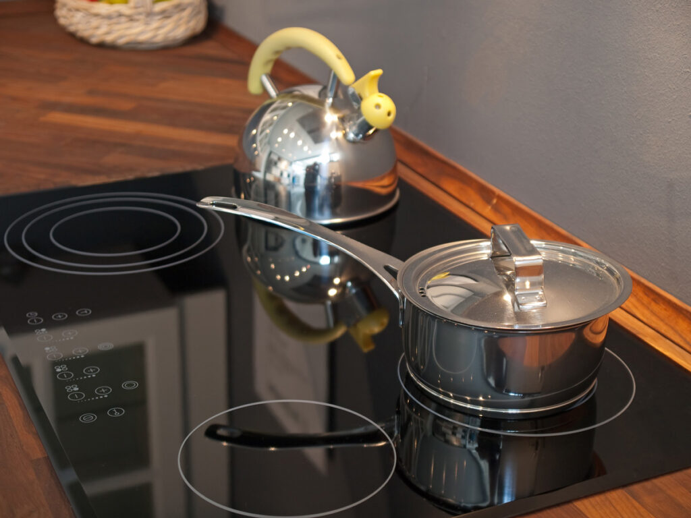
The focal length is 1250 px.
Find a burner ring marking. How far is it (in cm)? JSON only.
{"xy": [116, 208], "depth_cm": 136.1}
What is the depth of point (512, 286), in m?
0.977
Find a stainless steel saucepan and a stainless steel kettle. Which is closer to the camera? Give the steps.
Stainless steel saucepan: pixel (488, 314), depth ≈ 95.2 cm
Stainless steel kettle: pixel (317, 139), depth ≈ 127.1 cm
Comparison: 95.2 < 127.1
Answer: stainless steel saucepan
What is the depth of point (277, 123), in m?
1.290
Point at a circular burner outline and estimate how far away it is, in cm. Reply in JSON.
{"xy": [524, 433], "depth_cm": 95.9}
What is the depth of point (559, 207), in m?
1.274
